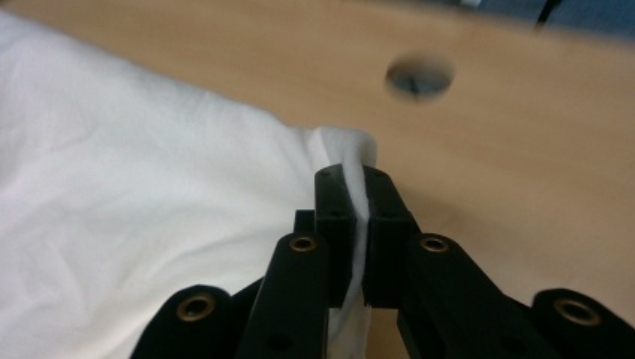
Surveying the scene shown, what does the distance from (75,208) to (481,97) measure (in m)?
0.278

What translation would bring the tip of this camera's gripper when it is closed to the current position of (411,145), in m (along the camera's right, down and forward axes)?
(0.054, -0.029, 0.105)

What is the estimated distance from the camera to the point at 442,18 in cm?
28.7

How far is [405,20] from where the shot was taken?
294mm

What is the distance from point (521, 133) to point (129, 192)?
250 mm

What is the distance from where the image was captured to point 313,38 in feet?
0.975

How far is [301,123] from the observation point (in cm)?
24.1

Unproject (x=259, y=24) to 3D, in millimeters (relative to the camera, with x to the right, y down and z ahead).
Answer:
(-57, -154, 322)

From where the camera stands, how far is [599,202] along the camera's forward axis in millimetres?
179

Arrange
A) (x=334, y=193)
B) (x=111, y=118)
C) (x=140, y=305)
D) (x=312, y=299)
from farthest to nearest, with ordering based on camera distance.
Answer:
(x=111, y=118), (x=140, y=305), (x=334, y=193), (x=312, y=299)

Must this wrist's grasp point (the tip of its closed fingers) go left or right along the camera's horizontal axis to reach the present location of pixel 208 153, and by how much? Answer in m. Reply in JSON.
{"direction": "left", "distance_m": 0.070}

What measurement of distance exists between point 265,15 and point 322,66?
10.7 centimetres

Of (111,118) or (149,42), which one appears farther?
(149,42)

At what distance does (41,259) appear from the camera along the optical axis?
18.1cm

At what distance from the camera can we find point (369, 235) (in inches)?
3.24

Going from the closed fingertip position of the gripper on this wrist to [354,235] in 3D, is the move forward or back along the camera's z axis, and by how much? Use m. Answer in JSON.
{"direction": "back", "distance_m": 0.028}

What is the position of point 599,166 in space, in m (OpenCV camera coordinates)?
(0.167, -0.007, 0.191)

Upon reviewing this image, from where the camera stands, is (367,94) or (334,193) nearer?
(334,193)

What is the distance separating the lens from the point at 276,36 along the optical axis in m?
0.306

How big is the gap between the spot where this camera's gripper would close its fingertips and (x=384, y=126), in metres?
0.131

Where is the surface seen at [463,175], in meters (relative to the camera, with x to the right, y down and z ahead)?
(0.090, -0.002, 0.200)

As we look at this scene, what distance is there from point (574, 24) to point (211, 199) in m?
1.478

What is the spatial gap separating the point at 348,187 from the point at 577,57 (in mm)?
253

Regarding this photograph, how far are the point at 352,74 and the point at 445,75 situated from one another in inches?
2.81

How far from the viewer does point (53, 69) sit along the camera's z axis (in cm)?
24.2

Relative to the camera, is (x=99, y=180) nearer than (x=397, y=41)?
Yes

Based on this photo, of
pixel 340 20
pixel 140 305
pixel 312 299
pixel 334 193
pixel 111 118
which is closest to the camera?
pixel 312 299
